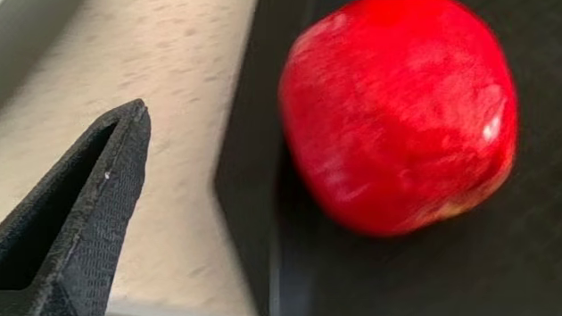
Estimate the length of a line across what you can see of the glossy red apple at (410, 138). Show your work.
Physical size ≈ 8.0 cm
Edge pixels: (358, 0), (441, 220)
Size in the image = √((441 - 358)² + (220 - 0)²) = 235 px
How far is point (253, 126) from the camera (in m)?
0.243
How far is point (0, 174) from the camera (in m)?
0.284
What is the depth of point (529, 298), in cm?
21.7
